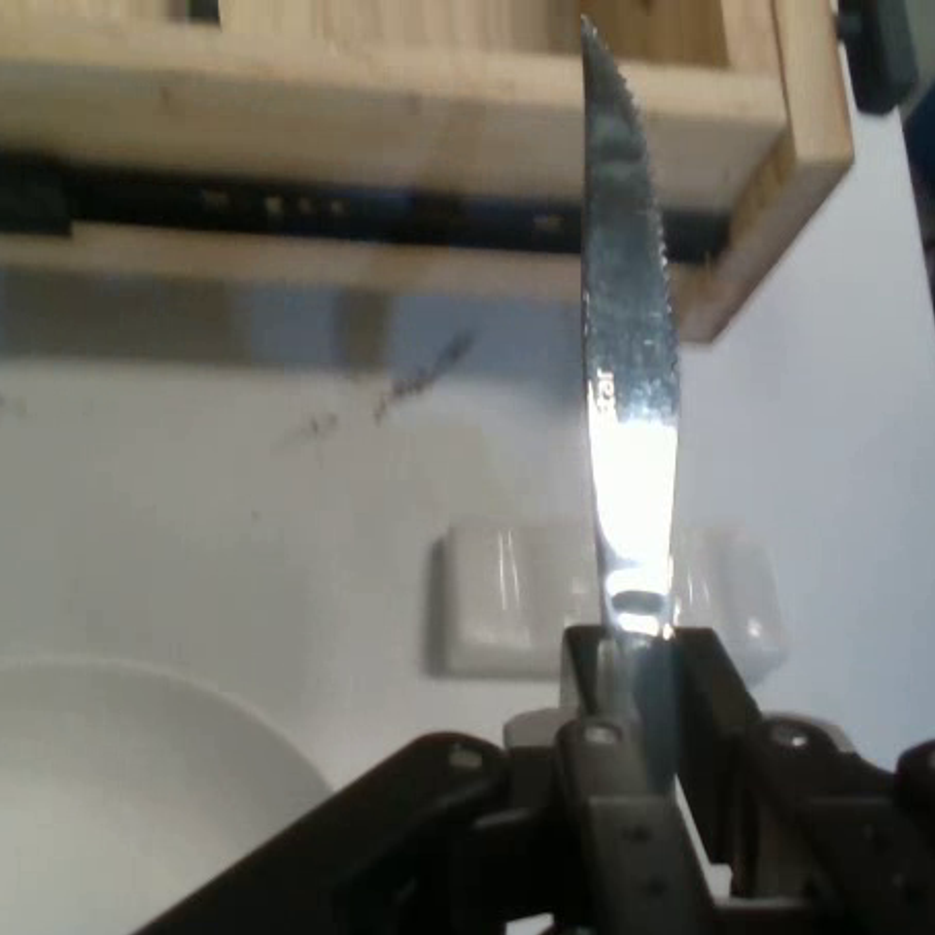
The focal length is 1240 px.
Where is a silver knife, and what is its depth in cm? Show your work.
Location: (633, 386)
Edges: (588, 405), (679, 401)
Size in the image = √((679 - 588)² + (405 - 401)²) = 91 px
Real size ≈ 1.4 cm
Distance from the camera = focal length × real size / size in the image = 1240 × 1.4 / 91 = 19.1 cm
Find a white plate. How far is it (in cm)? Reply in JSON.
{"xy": [7, 814], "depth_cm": 33.7}
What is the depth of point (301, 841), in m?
0.121
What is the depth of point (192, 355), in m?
0.404
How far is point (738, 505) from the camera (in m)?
0.415
